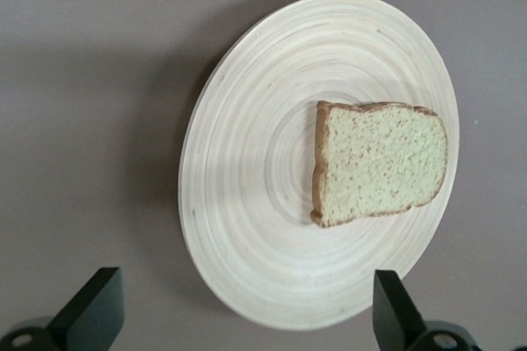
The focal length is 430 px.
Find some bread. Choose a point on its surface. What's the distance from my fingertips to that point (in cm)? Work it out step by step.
Where the fingertips would meet: at (247, 295), depth ≈ 16.4 cm
Bread: at (380, 151), depth ≈ 41.2 cm
Forward = object depth - fingertip depth = 41.2 - 16.4 = 24.8 cm
Right of the fingertips ≈ 11.2 cm
Down from the fingertips ≈ -4.5 cm
Distance = sqrt(forward^2 + right^2 + down^2) = sqrt(24.8^2 + 11.2^2 + (-4.5)^2) = 27.6 cm
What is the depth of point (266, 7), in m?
0.369
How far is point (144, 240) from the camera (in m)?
0.351
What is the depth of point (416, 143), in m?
0.426
